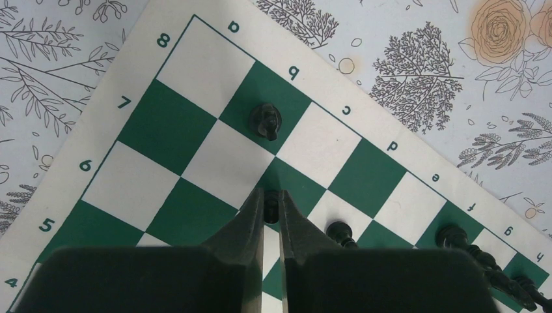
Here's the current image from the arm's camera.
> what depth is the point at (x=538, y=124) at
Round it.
Approx. 18cm.
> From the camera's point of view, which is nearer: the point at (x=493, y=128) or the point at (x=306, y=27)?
The point at (x=306, y=27).
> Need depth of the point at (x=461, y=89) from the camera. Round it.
Approx. 17cm.
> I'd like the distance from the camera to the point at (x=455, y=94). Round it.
Approx. 17cm.
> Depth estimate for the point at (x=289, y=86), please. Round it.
Approx. 15cm.
